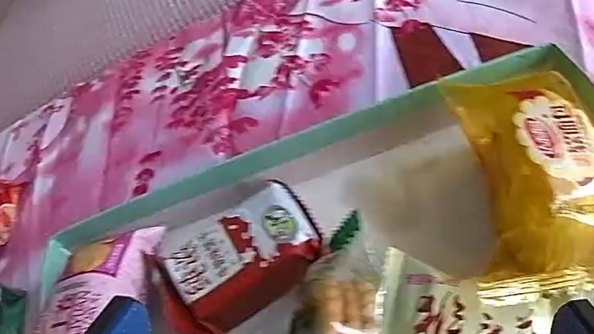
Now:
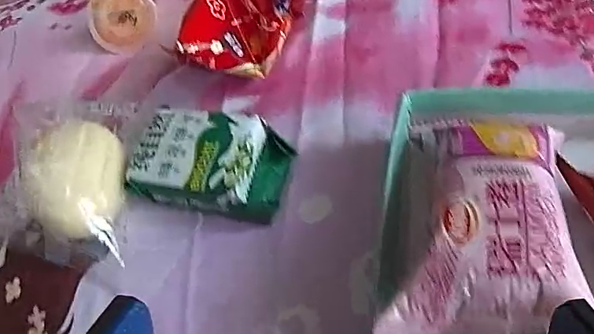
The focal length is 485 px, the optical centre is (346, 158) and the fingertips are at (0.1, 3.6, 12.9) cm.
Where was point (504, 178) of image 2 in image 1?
[70, 291]
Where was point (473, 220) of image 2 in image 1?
[44, 330]
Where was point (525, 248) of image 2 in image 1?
out of view
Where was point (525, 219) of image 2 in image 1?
[70, 320]
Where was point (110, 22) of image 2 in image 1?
out of view
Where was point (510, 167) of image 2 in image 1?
[78, 281]
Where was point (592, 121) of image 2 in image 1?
[187, 206]
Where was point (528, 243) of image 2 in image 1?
out of view
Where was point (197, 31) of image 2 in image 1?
out of view
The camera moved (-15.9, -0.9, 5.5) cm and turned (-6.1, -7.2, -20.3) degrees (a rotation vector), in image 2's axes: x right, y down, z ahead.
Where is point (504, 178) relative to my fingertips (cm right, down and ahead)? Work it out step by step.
Match in image 1: (70, 291)
Lens distortion: too large to triangulate
Estimated depth ≈ 15.0 cm
Right of the camera ≈ 5.1 cm
Down from the camera ≈ 0.6 cm
From the fingertips = (right, down, depth) − fingertips = (5.1, 0.6, 15.0) − (0.1, 3.6, 12.9) = (5.0, -3.0, 2.1) cm
Would closing now pinch that exact spot? no
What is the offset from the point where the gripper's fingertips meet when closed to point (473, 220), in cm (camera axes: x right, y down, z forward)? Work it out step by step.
Match in image 1: (44, 330)
Lens distortion: too large to triangulate
Estimated depth ≈ 14.1 cm
Right of the camera = (x − centre x) × depth ÷ focal length = (473 − 346) × 14.1 ÷ 485 = 3.7 cm
Down from the camera = (y − centre y) × depth ÷ focal length = (220 − 158) × 14.1 ÷ 485 = 1.8 cm
From the fingertips = (right, down, depth) − fingertips = (3.7, 1.8, 14.1) − (0.1, 3.6, 12.9) = (3.6, -1.8, 1.2) cm
Would closing now pinch that exact spot? no
